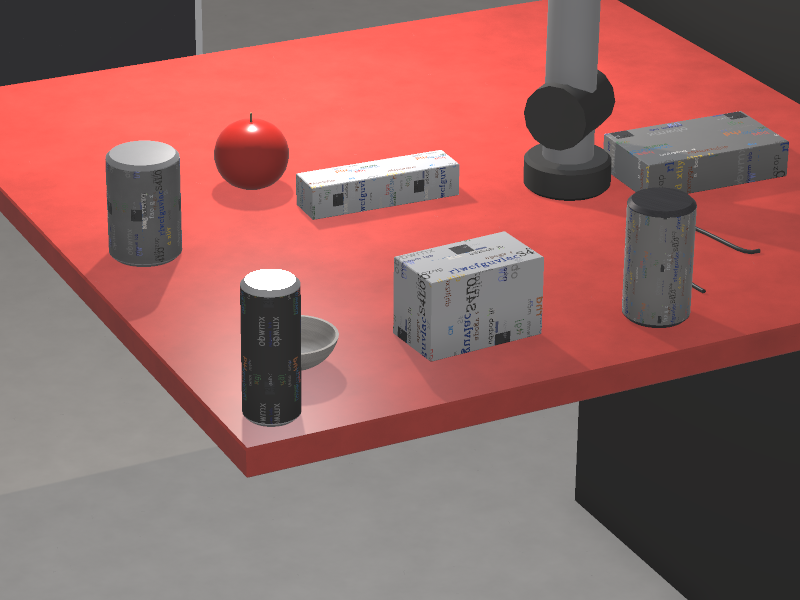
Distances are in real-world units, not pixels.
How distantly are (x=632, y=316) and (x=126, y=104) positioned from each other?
0.787 meters

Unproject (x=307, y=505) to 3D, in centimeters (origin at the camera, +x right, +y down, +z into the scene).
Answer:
(-13.1, 29.0, 381.5)

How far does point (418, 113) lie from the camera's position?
10.171 feet

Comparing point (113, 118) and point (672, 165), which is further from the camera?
point (113, 118)

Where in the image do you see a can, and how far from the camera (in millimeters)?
(271, 347), 2365 millimeters

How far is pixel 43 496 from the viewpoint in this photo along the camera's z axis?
3.831 metres

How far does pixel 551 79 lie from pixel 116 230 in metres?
0.492

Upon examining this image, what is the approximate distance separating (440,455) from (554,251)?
1234 millimetres

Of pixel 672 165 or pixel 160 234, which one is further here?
pixel 672 165

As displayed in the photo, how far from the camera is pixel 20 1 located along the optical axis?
4701 millimetres

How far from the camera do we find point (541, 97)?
2840mm

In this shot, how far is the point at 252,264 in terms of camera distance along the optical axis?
2718 mm

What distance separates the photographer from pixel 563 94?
2.826 m

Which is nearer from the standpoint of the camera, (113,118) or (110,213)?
(110,213)

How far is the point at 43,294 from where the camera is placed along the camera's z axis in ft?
14.567

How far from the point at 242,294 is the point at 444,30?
1.069 metres

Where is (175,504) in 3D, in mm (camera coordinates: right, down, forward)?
(-317, 288, 3814)

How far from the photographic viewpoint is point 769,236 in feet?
9.164
